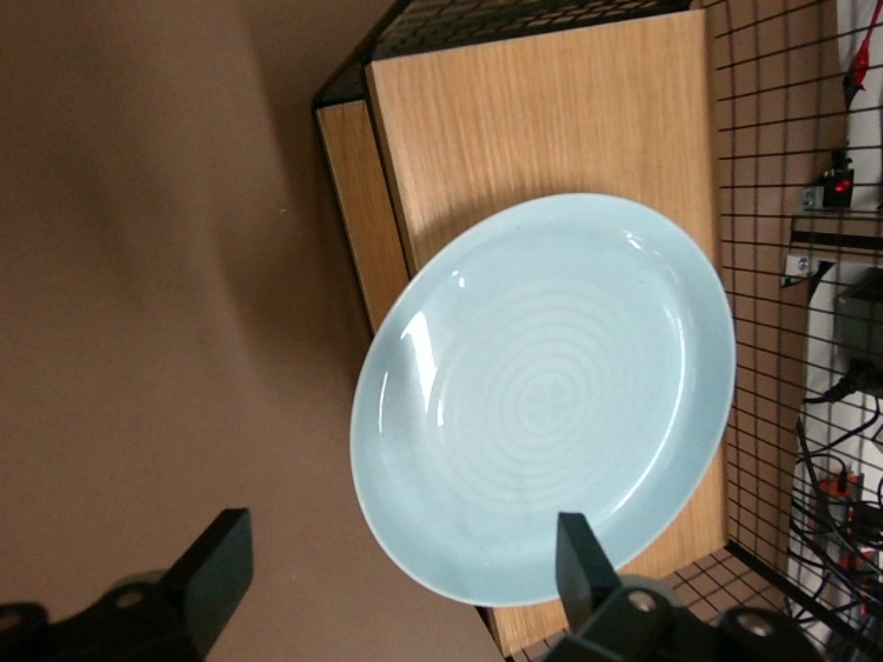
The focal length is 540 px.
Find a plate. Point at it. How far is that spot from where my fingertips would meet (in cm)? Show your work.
Where the fingertips would meet: pixel (409, 527), depth: about 16.4 cm
Plate: pixel (541, 397), depth: about 23.5 cm
Ahead = object depth - fingertip depth = 23.5 - 16.4 = 7.1 cm
Right of the fingertips: about 5.3 cm
Down from the fingertips: about -3.1 cm
Straight-line distance = sqrt(ahead^2 + right^2 + down^2) = sqrt(7.1^2 + 5.3^2 + (-3.1)^2) = 9.4 cm
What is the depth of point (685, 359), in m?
0.247
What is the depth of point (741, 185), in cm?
46.4
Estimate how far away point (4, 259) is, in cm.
29.3
